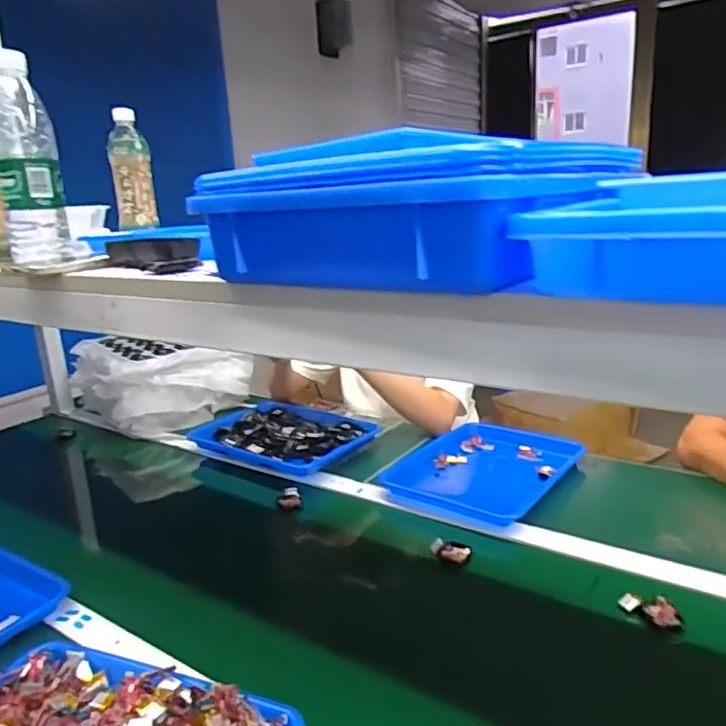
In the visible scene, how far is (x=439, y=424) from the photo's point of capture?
3.684 ft

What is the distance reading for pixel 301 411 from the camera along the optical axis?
1.199m

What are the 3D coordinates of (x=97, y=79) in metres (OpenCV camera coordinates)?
(-0.668, -0.713, 1.491)

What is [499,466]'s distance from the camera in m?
1.004

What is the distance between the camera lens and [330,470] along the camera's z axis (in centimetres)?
102.1

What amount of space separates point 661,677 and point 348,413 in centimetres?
77.9

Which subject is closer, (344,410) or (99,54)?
(344,410)

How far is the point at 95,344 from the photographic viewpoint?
131.3cm

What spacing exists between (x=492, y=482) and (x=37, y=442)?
1.068m

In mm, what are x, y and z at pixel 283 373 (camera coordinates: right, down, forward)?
(-167, 21, 1249)

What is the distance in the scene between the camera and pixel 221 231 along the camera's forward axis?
41.1 centimetres

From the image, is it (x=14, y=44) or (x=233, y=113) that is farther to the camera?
(x=233, y=113)

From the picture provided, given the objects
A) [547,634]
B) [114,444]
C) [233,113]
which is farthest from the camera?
[233,113]

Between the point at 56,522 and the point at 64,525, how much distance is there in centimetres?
2.7

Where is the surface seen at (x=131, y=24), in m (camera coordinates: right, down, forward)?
(-0.650, -0.949, 1.659)

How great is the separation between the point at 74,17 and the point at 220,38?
82.6cm

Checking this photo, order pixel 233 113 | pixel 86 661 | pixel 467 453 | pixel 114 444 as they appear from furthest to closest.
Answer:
pixel 233 113 > pixel 114 444 > pixel 467 453 > pixel 86 661

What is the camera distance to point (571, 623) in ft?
2.229

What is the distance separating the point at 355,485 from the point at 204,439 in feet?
1.086

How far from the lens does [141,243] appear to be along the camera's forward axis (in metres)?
0.561

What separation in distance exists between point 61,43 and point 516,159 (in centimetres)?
141.6

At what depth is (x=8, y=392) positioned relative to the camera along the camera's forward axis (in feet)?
5.959

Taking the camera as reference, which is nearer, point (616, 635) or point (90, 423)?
point (616, 635)
